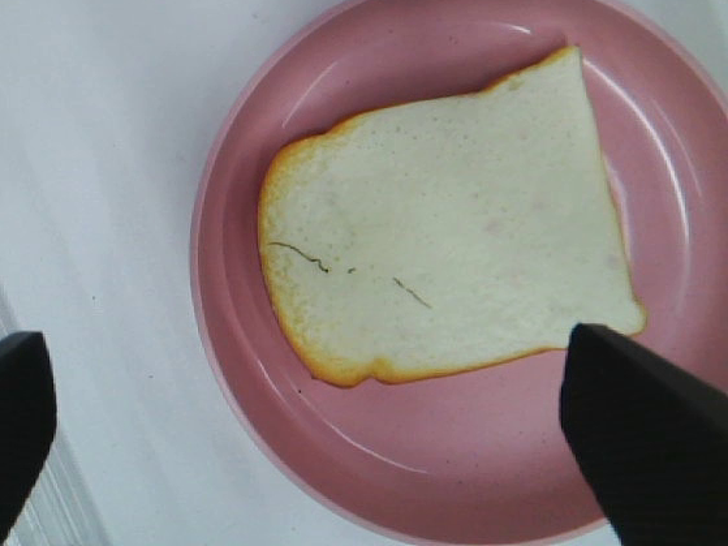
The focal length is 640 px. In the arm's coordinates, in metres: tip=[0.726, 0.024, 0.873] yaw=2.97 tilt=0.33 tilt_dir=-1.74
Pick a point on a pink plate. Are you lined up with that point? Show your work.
Pink plate: pixel (457, 460)
Going straight down, the gripper lands at: (302, 279)
Offset right in the picture: about 0.064 m
Offset up in the picture: about -0.074 m
Picture right, in the arm's axes = (cos(yaw), sin(yaw)) = (cos(2.97), sin(2.97)) = (-0.985, 0.171)
Picture up, in the arm's axes = (-sin(yaw), cos(yaw)) = (-0.171, -0.985)
Move = offset right * picture right + offset up * picture up = 0.064 * (-0.985, 0.171) + (-0.074) * (-0.171, -0.985) = (-0.050, 0.084) m
Target = tip + move = (0.726, 0.024) + (-0.050, 0.084) = (0.676, 0.108) m
Length of the move = sqrt((-0.050)^2 + 0.084^2) = 0.098 m
Lined up (within 0.02 m)? 0.098 >= 0.02, so no
